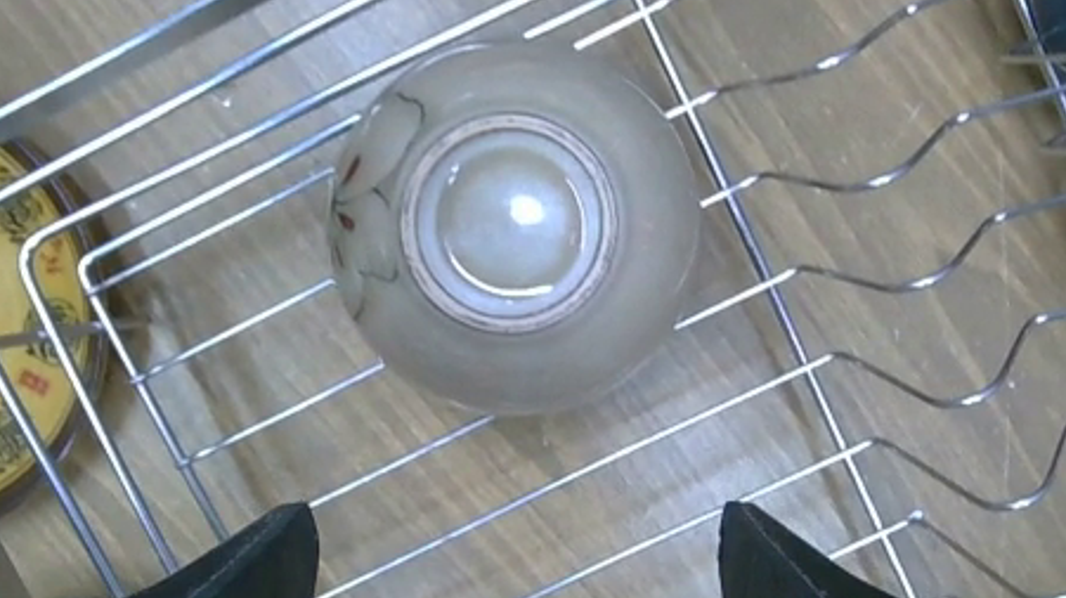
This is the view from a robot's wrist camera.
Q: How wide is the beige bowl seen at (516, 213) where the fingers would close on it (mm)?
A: around 94 mm
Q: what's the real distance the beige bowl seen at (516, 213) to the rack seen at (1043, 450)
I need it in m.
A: around 0.218 m
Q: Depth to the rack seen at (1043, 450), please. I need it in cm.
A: around 32.8 cm
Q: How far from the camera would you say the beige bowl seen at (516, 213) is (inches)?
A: around 9.0 in
